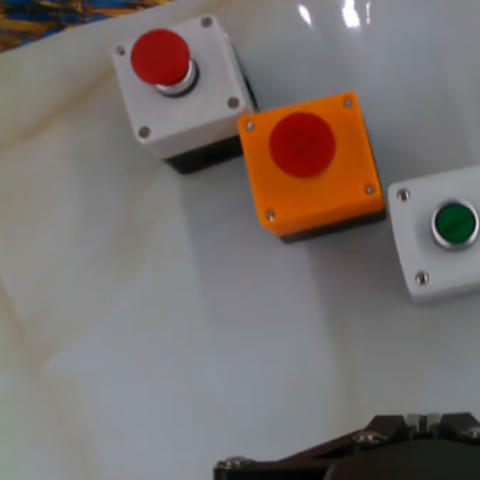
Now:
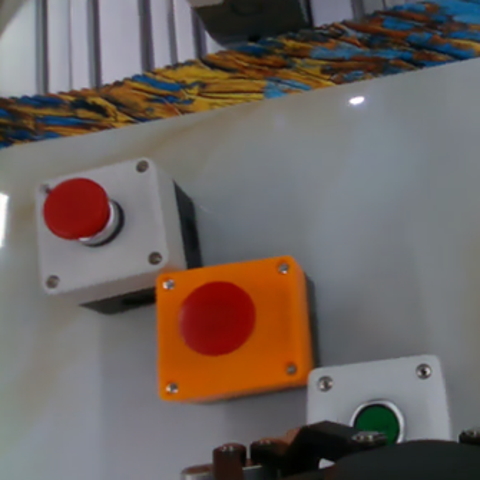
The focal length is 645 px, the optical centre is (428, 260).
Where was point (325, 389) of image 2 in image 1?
[404, 199]
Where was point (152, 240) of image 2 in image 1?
[228, 86]
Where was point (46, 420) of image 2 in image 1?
[143, 271]
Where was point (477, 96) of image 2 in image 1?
out of view
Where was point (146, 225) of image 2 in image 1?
[220, 73]
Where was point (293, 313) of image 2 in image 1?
[364, 140]
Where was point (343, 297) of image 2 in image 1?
[395, 139]
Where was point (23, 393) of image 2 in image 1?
[117, 250]
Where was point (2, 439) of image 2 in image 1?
[105, 291]
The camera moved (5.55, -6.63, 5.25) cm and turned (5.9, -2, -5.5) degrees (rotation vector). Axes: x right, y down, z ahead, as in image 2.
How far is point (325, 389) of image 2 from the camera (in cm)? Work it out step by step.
Match in image 1: (404, 199)
Lens distortion: small
Without the rotation = (404, 199) rotated by (-5.9, 2, 5.5) degrees = (429, 265)
Parallax in y = 265 - 389 = -124 px
Pixels from centre = 265 - 260 = 5 px
Depth = (focal length × move down - pixels from centre × move ahead) / parallax = (645 × (-6.63) - 5 × 5.25) / (-124) = (-4276.35 - 26.25) / (-124) = -4302.6 / (-124) = 34.7 cm
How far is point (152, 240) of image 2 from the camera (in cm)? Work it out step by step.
Match in image 1: (228, 86)
Lens distortion: small
Without the rotation = (228, 86) rotated by (-5.9, 2, 5.5) degrees = (271, 140)
Parallax in x = 271 - 152 = 119 px
Pixels from centre = 271 - 428 = -157 px
Depth = (focal length × move right - pixels from centre × move ahead) / parallax = (645 × 5.55 - (-157) × 5.25) / 119 = (3579.75 - (-824.25)) / 119 = 4404 / 119 = 37.0 cm
